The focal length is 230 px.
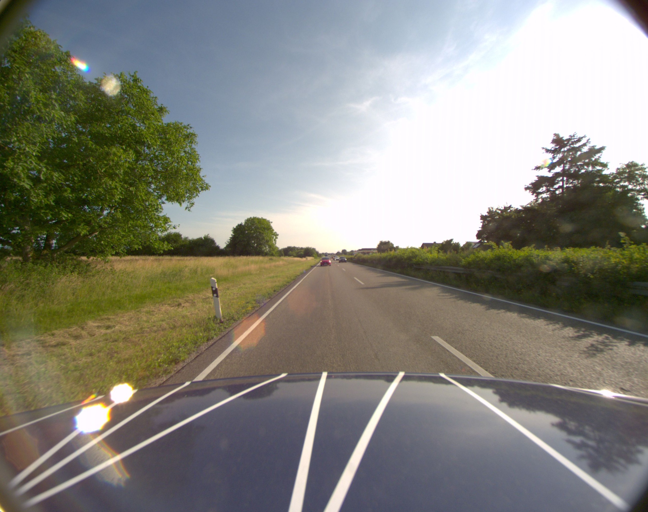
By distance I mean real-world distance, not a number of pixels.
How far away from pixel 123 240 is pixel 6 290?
21.0 ft

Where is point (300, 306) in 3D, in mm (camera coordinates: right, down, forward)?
(-834, 1624, 7751)

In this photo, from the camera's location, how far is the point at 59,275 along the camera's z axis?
31.4 feet

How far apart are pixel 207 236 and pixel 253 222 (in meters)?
11.2

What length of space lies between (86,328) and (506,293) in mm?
12474

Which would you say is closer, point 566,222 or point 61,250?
point 61,250

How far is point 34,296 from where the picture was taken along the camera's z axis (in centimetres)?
689

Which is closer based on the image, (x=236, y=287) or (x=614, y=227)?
(x=236, y=287)

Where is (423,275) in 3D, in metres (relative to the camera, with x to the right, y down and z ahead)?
(6.35, 1.08, 14.79)

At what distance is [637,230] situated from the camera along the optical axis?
62.6 ft

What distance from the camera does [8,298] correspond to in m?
6.71

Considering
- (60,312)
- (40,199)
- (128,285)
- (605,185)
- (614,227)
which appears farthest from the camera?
(605,185)

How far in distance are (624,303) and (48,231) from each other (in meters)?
18.8

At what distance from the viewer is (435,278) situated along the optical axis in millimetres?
13059

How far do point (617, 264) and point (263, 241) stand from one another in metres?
56.0

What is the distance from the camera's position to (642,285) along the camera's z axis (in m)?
4.94

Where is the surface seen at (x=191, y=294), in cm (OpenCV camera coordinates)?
(-620, 168, 1059)

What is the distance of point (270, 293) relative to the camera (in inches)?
418

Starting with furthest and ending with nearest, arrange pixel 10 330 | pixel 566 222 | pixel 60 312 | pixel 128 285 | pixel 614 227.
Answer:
pixel 566 222
pixel 614 227
pixel 128 285
pixel 60 312
pixel 10 330

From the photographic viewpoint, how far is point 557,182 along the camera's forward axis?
2691 centimetres

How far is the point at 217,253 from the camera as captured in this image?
5367 cm

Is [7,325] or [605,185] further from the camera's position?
[605,185]

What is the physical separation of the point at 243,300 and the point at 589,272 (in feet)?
34.9
